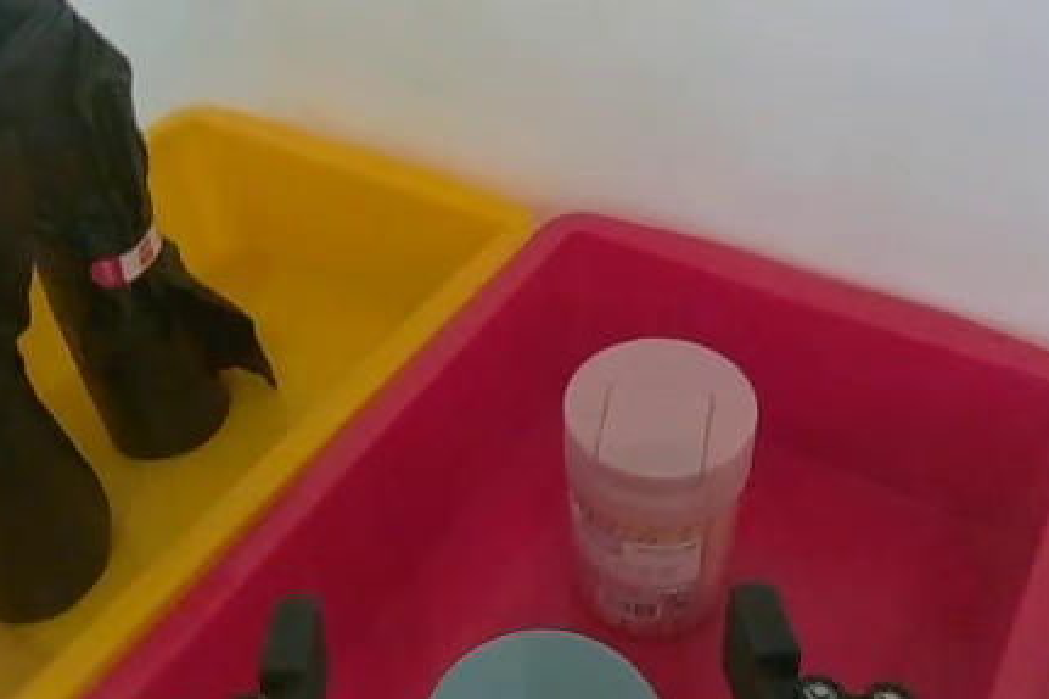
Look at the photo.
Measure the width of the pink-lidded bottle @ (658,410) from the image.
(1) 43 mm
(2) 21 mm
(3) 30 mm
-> 1
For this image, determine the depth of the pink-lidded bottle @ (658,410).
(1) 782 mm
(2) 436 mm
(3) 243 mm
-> 3
